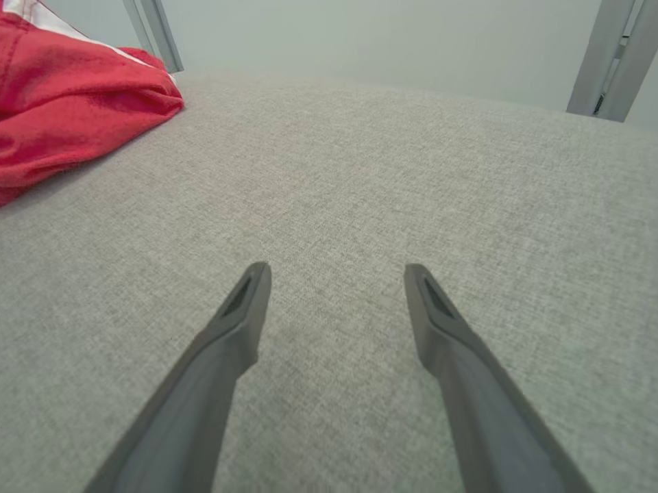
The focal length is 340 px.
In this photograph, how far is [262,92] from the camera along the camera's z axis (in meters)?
0.309

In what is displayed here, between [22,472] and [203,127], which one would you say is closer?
[22,472]

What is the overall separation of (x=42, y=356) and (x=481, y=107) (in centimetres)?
28.3

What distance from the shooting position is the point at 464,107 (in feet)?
0.794

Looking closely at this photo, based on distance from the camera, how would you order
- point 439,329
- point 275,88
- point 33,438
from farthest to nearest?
1. point 275,88
2. point 33,438
3. point 439,329

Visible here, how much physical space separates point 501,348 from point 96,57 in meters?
0.319

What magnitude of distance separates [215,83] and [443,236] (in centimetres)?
32.1

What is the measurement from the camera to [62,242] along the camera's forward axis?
175 mm

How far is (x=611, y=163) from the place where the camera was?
170 mm

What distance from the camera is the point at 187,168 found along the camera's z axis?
21.1 cm

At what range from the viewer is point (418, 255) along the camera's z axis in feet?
0.436

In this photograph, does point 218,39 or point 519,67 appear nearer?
point 519,67

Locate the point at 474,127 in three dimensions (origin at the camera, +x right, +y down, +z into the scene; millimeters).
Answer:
(92, -75, 213)

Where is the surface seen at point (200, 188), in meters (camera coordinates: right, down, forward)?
(-0.073, -0.033, 0.191)

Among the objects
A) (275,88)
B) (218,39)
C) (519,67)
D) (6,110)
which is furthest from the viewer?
(218,39)

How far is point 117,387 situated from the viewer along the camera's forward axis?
0.363ft

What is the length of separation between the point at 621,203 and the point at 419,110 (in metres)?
0.141

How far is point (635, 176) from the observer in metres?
0.160

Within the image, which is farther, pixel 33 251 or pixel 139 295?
pixel 33 251

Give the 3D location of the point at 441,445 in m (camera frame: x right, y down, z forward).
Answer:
(0.029, 0.050, 0.086)

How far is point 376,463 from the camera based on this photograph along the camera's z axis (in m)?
0.084

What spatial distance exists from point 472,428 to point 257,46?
2.769 feet
